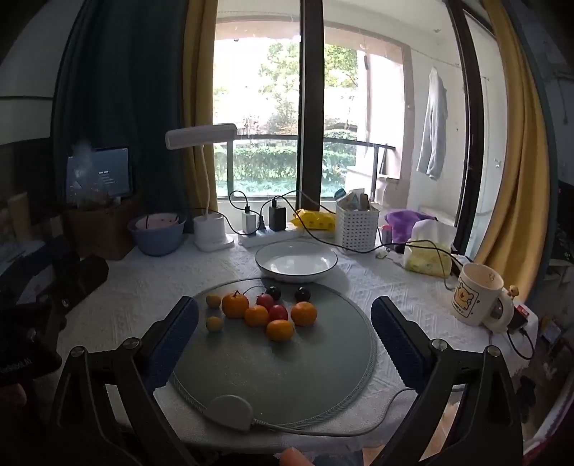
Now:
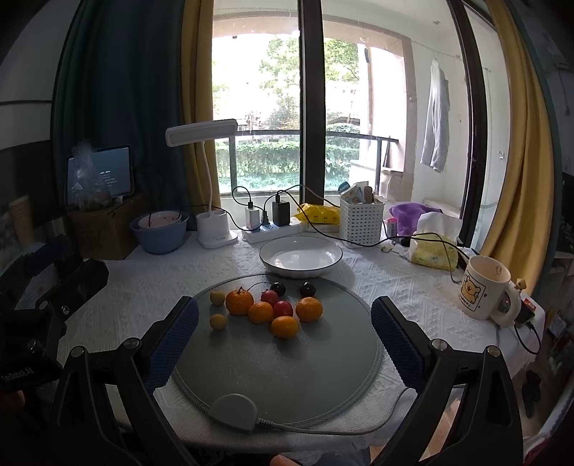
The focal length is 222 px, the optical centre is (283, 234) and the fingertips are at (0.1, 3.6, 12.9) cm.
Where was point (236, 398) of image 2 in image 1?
[232, 399]
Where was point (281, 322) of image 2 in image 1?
[276, 325]
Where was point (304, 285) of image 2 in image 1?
[299, 289]
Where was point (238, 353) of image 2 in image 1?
[234, 355]
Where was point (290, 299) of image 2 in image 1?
[285, 303]
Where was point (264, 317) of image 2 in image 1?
[260, 321]
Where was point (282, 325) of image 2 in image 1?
[277, 329]
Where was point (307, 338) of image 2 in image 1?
[301, 342]
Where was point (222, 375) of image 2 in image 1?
[218, 376]
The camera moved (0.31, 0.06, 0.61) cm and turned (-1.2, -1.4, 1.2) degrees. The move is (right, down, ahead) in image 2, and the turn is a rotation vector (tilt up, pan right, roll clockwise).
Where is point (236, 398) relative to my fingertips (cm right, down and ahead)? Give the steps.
Match in image 1: (232, 399)
Lens distortion: too large to triangulate
Estimated depth ≈ 18.3 cm
Right of the camera ≈ -4.9 cm
Down from the camera ≈ 17.4 cm
Offset = (right, down, depth) - fingertips = (-4.9, 17.4, 18.3) - (0.1, 3.6, 12.9) = (-5.0, 13.8, 5.4) cm
Between the fingers? no
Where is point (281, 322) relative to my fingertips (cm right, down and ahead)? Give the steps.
Match in image 1: (276, 325)
Lens distortion: small
Without the rotation = (276, 325) rotated by (1.2, 1.4, -1.2) degrees = (283, 320)
Parallax in x = 283 - 281 = 2 px, too small to triangulate
Estimated depth ≈ 27.7 cm
Right of the camera ≈ -0.2 cm
Down from the camera ≈ 11.7 cm
Offset = (right, down, depth) - fingertips = (-0.2, 11.7, 27.7) - (0.1, 3.6, 12.9) = (-0.3, 8.1, 14.8) cm
Between the fingers? no
